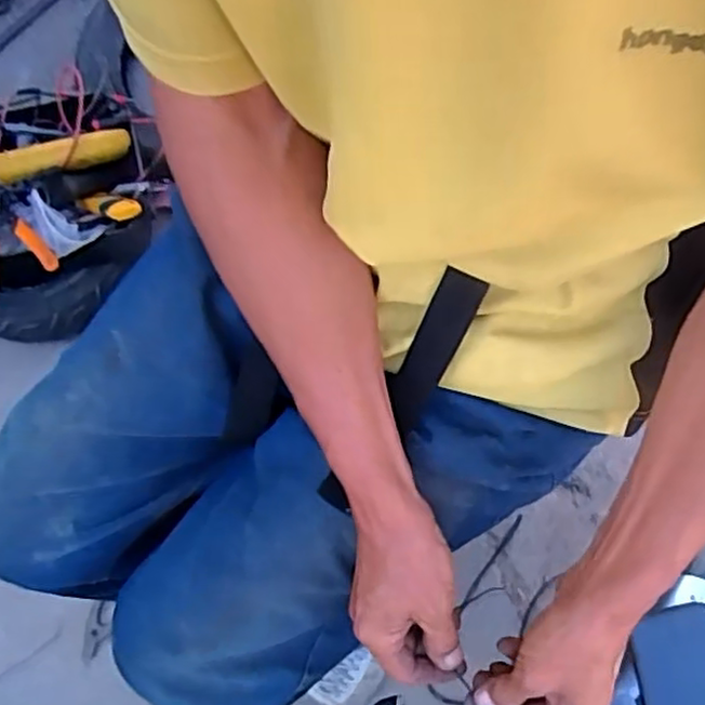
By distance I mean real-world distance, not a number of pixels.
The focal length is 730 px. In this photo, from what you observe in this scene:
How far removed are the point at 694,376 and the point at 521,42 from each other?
8.93 inches

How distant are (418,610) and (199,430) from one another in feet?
0.698

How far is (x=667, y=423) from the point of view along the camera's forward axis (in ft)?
1.349

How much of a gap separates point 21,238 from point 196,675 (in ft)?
2.252

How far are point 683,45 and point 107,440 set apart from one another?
45.0cm

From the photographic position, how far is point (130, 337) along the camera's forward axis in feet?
1.892

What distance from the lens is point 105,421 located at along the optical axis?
0.561 metres

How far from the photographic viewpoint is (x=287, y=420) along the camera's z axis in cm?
54.6

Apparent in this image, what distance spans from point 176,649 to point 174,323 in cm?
23.7

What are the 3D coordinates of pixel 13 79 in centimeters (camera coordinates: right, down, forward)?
(-49.4, -38.5, 123.2)

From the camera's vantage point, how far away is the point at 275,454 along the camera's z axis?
0.542 metres

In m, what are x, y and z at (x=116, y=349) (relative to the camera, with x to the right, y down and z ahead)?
(-0.173, 0.005, 0.577)

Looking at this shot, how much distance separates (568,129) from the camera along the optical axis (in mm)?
287

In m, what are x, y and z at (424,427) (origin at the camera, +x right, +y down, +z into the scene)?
(0.050, 0.055, 0.490)

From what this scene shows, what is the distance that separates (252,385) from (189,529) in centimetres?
11.7

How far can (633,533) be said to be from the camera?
41.5cm

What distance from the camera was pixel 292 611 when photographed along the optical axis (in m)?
0.519

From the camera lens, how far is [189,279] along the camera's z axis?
564 mm
